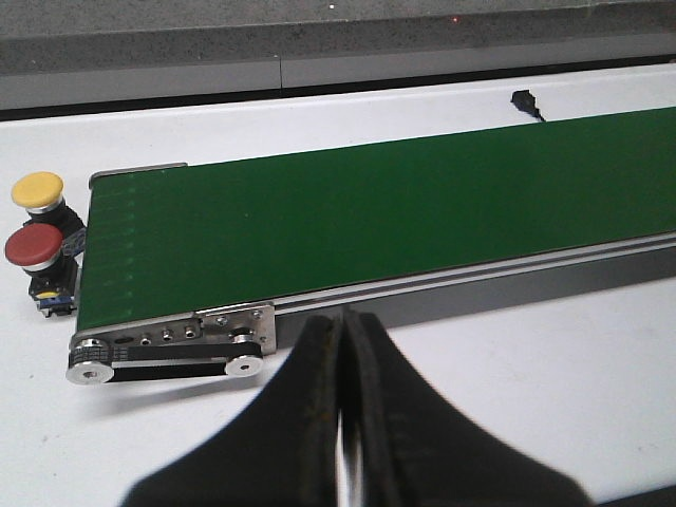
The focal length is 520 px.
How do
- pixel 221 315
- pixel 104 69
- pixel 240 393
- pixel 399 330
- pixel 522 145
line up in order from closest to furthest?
pixel 221 315, pixel 240 393, pixel 399 330, pixel 522 145, pixel 104 69

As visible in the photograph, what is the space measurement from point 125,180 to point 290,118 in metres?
0.229

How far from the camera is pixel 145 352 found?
13.36 inches

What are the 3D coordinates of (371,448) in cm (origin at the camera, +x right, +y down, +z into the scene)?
(0.4, 3.0, 7.2)

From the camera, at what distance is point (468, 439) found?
0.070 m

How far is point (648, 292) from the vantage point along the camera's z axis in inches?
18.06

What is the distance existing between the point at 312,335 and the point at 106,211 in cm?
35.1

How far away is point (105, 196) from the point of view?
16.55 inches

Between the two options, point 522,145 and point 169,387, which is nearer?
point 169,387

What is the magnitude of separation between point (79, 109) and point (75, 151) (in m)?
0.072

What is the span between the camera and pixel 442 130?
1.970 ft

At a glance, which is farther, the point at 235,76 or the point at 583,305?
the point at 235,76

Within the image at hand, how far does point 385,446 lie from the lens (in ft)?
0.227

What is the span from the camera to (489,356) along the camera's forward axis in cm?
41.3

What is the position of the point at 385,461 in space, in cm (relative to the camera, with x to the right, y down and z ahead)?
(0.6, 3.0, 6.7)

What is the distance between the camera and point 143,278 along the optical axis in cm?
36.9

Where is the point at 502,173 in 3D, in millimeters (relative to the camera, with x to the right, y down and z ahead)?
(143, -49, 454)

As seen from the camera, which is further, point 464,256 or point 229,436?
point 464,256

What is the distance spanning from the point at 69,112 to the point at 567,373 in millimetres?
578

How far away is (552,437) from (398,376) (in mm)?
339

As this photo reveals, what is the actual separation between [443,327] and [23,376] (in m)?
0.325

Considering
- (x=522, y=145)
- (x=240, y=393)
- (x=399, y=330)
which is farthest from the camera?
(x=522, y=145)

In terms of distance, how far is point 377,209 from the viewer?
0.422 metres
